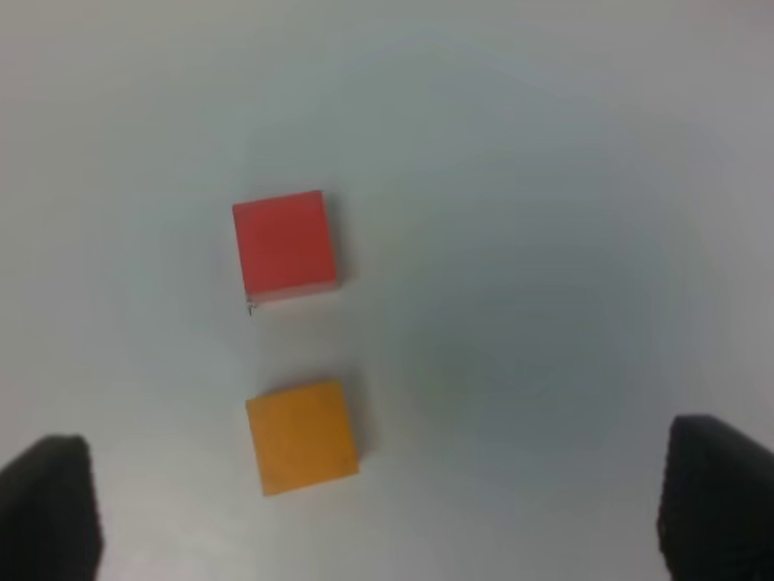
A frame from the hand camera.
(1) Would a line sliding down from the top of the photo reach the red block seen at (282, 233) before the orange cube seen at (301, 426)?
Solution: yes
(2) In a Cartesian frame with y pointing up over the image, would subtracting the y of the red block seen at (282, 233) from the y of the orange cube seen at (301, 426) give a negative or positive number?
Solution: negative
